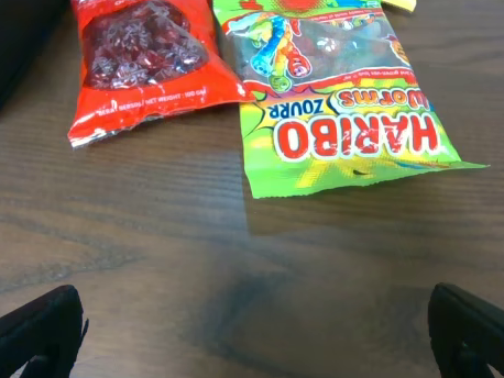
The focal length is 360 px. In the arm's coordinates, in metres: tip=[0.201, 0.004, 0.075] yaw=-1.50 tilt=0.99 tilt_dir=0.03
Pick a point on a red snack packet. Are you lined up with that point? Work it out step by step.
Red snack packet: pixel (156, 74)
Spot straight below the gripper: (239, 352)
Gap right in the image ≈ -0.055 m
Gap up in the image ≈ 0.149 m
Image right, in the arm's axes = (cos(yaw), sin(yaw)) = (cos(-1.50), sin(-1.50)) = (0.071, -0.997)
Image up, in the arm's axes = (-sin(yaw), cos(yaw)) = (0.997, 0.071)
Move = gap right * image right + gap up * image up = -0.055 * (0.071, -0.997) + 0.149 * (0.997, 0.071) = (0.145, 0.065) m
Goal = tip + move = (0.201, 0.004) + (0.145, 0.065) = (0.346, 0.069) m
Length of the move = sqrt(0.145^2 + 0.065^2) = 0.159 m
Lined up (within 0.02 m)? 0.159 >= 0.02, so no
